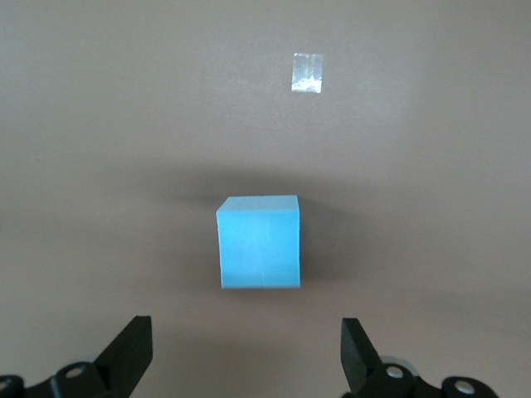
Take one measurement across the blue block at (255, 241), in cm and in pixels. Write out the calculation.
Real size ~ 5.3 cm
Opposite edges: (219, 242), (300, 241)
Size in pixels = sqrt((300 - 219)**2 + (242 - 241)**2) = 81 px
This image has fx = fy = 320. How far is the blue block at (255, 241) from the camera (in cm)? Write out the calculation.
Distance = focal length * real size / size in pixels = 320 * 5.3 / 81 = 20.9 cm
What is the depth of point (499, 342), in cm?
29.9
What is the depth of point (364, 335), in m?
0.131
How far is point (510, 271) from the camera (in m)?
0.282
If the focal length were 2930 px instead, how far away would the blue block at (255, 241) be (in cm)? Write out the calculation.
Distance = focal length * real size / size in pixels = 2930 * 5.3 / 81 = 191.7 cm
